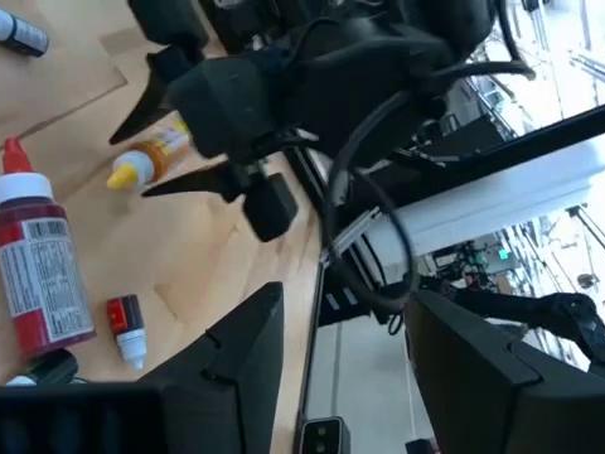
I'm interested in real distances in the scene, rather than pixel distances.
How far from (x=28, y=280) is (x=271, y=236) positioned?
0.149 metres

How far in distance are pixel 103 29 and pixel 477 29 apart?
1.005 ft

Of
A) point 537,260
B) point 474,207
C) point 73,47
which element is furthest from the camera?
point 537,260

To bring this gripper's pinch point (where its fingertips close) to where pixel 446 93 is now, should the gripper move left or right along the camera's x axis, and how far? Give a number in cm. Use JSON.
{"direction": "right", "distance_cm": 6.3}

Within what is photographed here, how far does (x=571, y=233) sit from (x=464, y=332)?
424.7cm

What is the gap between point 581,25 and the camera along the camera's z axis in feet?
11.502

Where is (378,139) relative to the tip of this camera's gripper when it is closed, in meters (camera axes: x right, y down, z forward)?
(0.029, -0.069, 0.115)

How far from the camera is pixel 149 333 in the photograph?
11.41 inches

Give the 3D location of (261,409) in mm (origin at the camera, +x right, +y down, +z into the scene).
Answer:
(-8, 37, 82)

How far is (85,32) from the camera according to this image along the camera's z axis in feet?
1.107

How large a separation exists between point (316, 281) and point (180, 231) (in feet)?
0.969

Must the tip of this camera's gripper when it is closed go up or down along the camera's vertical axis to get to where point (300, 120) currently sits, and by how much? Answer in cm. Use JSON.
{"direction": "up", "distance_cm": 8.1}

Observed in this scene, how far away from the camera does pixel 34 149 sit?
0.845ft

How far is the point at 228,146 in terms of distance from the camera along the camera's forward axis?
23.1 cm

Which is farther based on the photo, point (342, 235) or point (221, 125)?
point (342, 235)

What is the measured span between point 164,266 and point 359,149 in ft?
0.621

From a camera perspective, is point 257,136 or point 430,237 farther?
point 430,237

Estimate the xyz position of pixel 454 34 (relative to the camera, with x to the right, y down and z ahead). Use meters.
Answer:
(0.087, -0.110, 0.233)

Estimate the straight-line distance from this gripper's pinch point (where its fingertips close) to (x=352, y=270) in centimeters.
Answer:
64.0

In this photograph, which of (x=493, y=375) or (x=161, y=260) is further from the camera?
(x=161, y=260)

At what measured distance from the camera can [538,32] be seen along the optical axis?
12.087ft

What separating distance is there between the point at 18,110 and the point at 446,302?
0.923 feet

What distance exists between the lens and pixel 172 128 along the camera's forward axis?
0.377m

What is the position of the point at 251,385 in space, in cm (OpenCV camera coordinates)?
(-0.9, 2.8, 7.1)

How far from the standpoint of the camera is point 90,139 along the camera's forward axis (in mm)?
303

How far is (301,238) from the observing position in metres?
0.614

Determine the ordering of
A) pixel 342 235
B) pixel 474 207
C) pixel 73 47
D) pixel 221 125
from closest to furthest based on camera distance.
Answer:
pixel 221 125, pixel 73 47, pixel 342 235, pixel 474 207
